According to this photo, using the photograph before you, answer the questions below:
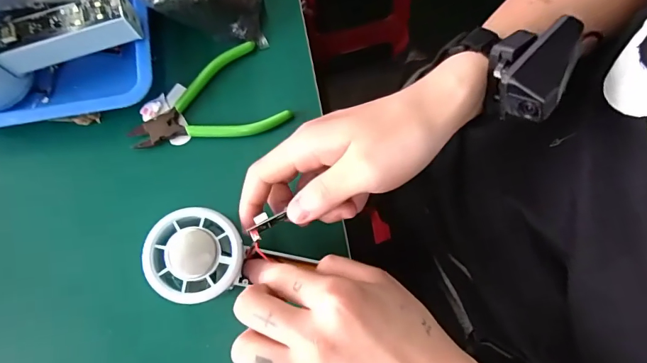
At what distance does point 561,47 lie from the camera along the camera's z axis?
0.24m

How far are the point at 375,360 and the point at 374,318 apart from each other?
2.0 centimetres

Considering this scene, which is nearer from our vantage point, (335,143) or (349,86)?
(335,143)

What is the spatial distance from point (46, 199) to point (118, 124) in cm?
8.3

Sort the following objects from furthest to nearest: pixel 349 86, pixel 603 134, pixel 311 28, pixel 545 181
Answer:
pixel 311 28, pixel 349 86, pixel 545 181, pixel 603 134

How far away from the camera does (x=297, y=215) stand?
249mm

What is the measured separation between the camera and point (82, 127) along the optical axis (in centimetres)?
33.2

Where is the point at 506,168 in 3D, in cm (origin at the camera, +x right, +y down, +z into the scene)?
(14.3, -1.0, 32.4)

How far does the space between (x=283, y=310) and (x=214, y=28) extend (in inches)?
9.31

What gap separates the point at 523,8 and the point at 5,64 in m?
0.38

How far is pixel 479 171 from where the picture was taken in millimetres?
336

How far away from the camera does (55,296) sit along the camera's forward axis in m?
0.32

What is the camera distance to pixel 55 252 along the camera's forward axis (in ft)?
1.06

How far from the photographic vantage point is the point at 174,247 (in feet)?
0.82

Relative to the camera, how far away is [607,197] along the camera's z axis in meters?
0.28

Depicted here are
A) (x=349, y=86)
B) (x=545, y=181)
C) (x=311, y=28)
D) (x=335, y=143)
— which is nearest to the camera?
(x=335, y=143)

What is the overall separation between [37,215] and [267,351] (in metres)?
0.23

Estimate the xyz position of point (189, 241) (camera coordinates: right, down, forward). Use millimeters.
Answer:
(-82, 36, 251)

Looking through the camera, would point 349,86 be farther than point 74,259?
Yes

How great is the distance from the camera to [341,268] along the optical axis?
253 millimetres

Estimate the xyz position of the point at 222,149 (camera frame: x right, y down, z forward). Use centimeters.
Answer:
(-8.0, -2.5, 32.5)

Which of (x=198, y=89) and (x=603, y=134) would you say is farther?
(x=198, y=89)

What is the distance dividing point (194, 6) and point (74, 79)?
120 mm
